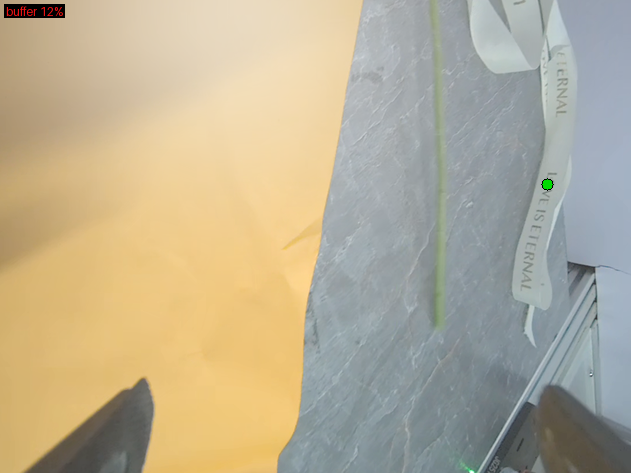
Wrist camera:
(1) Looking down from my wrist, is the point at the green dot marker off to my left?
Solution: nope
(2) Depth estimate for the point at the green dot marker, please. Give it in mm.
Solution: 376
